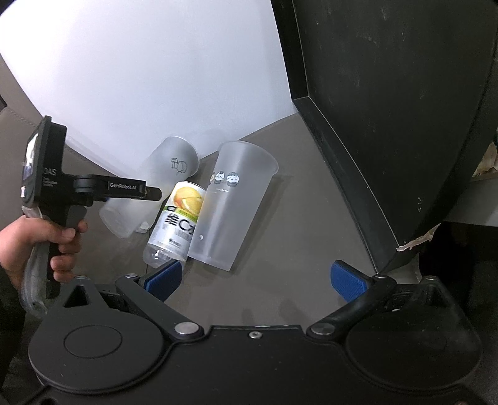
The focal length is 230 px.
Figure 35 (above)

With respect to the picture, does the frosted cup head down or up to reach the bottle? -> down
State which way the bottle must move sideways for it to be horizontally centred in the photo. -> right
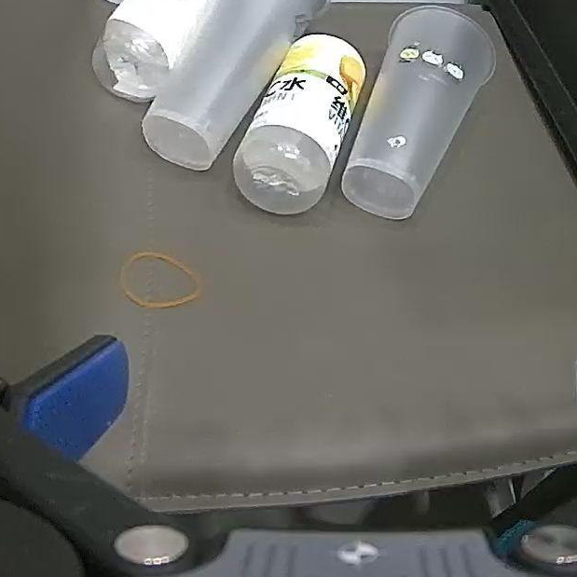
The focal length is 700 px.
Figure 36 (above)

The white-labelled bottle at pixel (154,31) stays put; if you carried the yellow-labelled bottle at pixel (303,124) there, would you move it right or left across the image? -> left
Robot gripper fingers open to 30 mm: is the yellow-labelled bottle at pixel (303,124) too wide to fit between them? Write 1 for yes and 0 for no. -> 1
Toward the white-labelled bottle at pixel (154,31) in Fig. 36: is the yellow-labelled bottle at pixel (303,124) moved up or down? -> up
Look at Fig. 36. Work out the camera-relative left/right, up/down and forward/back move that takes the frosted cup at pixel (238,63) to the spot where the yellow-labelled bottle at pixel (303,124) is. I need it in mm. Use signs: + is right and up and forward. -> (47, -44, -31)
